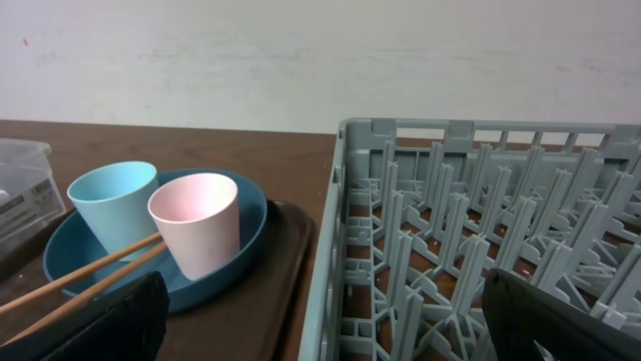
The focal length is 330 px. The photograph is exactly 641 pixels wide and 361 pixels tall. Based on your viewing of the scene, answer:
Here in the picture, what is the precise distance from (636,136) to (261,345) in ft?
1.52

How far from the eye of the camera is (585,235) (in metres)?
0.27

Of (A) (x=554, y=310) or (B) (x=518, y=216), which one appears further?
(B) (x=518, y=216)

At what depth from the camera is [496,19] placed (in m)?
0.47

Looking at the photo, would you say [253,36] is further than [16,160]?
Yes

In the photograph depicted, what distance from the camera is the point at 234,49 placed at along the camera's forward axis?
0.56m

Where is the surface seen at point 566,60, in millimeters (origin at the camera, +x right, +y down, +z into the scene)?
(375, -178, 485)

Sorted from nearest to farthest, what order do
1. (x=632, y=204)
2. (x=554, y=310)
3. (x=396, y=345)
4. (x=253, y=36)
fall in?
(x=554, y=310)
(x=396, y=345)
(x=632, y=204)
(x=253, y=36)

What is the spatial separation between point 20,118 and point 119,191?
0.62 m

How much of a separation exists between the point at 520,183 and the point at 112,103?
2.402 ft

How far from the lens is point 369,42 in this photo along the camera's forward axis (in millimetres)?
520

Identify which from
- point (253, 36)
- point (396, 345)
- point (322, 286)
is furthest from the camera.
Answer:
point (253, 36)

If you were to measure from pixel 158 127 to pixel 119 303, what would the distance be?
66.3 centimetres

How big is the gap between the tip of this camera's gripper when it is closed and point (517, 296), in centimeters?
5.2

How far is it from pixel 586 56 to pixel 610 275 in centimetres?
35.4

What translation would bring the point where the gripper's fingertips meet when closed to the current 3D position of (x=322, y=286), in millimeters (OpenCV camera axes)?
(3, 25, 86)

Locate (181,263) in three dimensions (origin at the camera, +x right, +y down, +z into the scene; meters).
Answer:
(-0.121, 0.075, 0.289)

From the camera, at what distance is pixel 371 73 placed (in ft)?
1.78

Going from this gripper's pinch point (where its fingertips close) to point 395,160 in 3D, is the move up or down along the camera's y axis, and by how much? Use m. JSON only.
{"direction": "up", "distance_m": 0.058}

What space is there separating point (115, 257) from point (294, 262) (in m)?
0.16

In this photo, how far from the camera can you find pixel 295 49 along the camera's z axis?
0.55 metres

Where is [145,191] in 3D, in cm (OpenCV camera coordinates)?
(-15.7, 1.1, 29.7)

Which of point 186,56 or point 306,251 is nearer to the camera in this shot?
point 306,251

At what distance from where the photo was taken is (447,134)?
0.40m

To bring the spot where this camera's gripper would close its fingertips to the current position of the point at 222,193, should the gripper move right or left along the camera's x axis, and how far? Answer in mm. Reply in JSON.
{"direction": "left", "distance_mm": 89}

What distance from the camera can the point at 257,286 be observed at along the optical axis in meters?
0.31

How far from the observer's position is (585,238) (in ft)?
0.89
